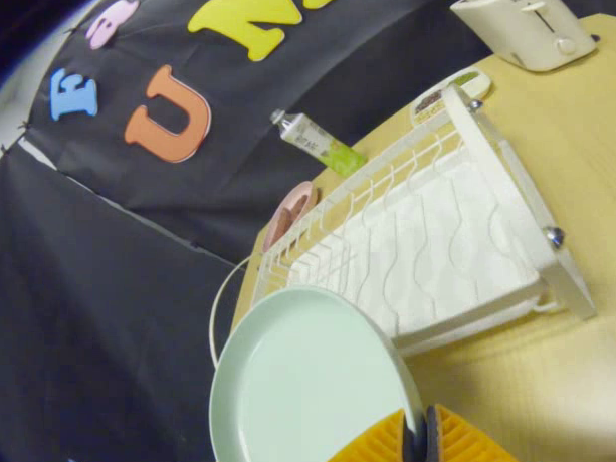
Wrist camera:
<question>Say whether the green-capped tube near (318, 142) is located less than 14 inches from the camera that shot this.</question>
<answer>no</answer>
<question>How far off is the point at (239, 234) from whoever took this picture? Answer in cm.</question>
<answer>112</answer>
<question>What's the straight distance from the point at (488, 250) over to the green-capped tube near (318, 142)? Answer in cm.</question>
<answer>41</answer>
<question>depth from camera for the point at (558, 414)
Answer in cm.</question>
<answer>12</answer>
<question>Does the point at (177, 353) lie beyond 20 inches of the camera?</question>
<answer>yes</answer>
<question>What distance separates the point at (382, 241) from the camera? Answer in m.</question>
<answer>0.39</answer>
